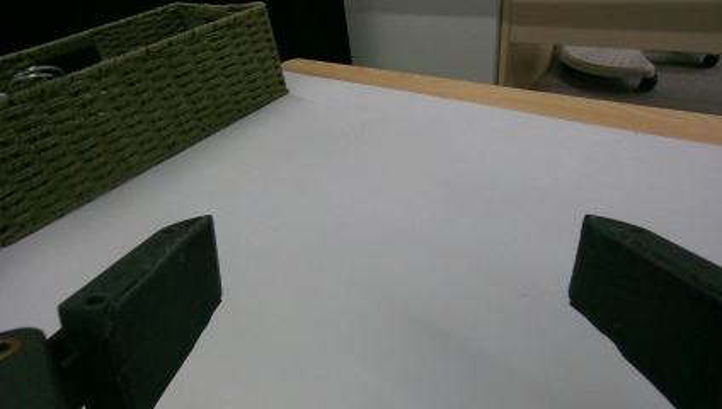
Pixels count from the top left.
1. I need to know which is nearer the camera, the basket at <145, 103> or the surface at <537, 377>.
The surface at <537, 377>
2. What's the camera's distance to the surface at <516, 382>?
18.7 cm
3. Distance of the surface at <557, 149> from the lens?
33.1 cm
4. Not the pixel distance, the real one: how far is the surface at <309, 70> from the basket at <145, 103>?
30.3 cm
